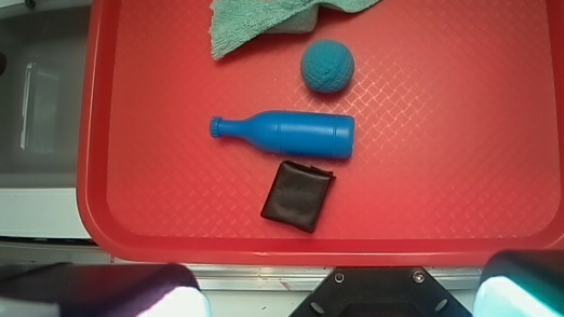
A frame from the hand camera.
what is distance of the blue pin toy to the camera
[1] 14.0 centimeters
[2] 26.6 centimeters
Answer: 2
How big is the blue pin toy along its longest side?
[1] 44.3 centimeters
[2] 10.9 centimeters
[3] 17.4 centimeters
[4] 27.8 centimeters
Answer: 2
How wide is the blue ball, for grasping purposes?
[1] 11.2 centimeters
[2] 2.3 centimeters
[3] 6.6 centimeters
[4] 3.9 centimeters
Answer: 4
Depth of the red tray from the viewer?
[1] 119.2 centimeters
[2] 28.4 centimeters
[3] 58.2 centimeters
Answer: 2
Give me the depth of the cloth.
[1] 8.9 centimeters
[2] 27.6 centimeters
[3] 15.7 centimeters
Answer: 2
Not the length, the width: how wide is the blue pin toy?
[1] 1.7 centimeters
[2] 5.6 centimeters
[3] 3.1 centimeters
Answer: 3
What's the distance from my viewpoint to the blue ball?
[1] 25.9 centimeters
[2] 45.5 centimeters
Answer: 1
